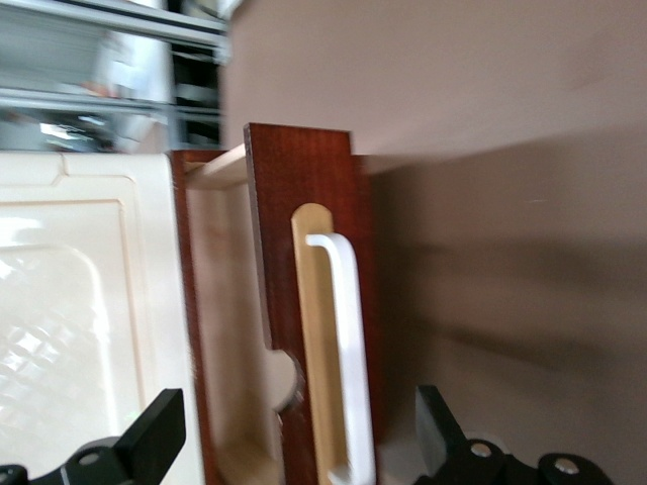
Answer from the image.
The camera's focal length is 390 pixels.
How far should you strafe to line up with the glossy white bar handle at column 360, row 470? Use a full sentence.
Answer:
The sideways correction needed to align the end effector with the glossy white bar handle at column 360, row 470 is 3.3 cm right.
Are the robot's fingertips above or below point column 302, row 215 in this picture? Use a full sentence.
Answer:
In the picture, the robot's fingertips are below point column 302, row 215.
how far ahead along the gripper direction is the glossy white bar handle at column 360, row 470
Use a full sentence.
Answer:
The along-axis distance from the fingertips to the glossy white bar handle at column 360, row 470 works out to 5.7 cm.
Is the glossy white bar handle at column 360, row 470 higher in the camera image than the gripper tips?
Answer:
No.
